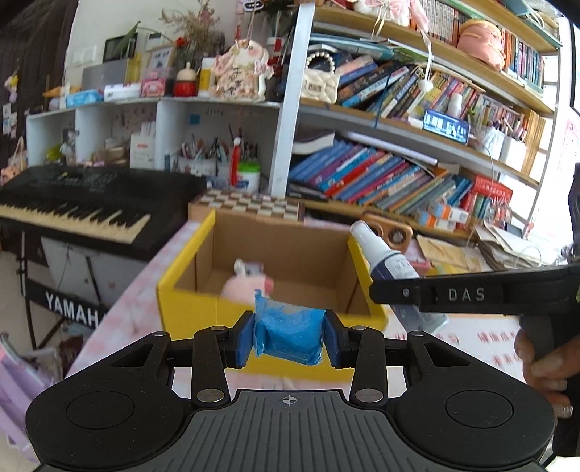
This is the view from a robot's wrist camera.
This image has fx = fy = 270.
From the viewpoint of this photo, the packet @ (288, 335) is 12.2 centimeters away.
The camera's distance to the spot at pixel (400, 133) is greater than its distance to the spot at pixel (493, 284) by 61.4 centimeters.
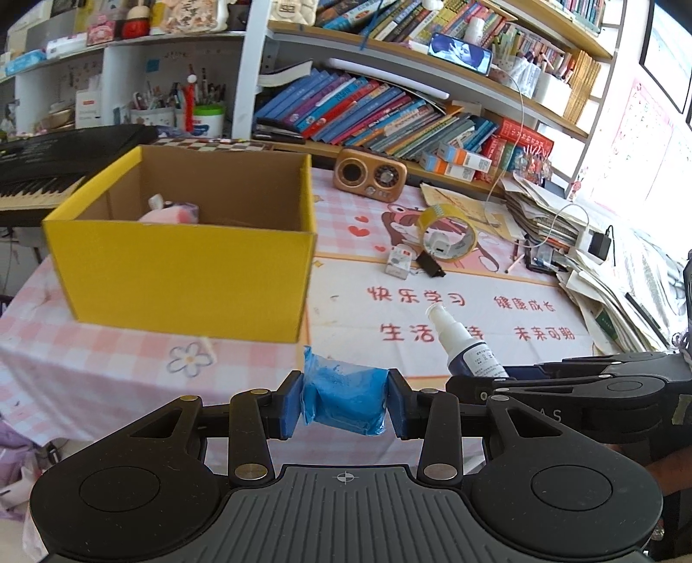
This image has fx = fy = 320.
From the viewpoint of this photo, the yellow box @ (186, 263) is 22.0 centimeters away.
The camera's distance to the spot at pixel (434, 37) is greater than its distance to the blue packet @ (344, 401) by 42.6 centimeters.
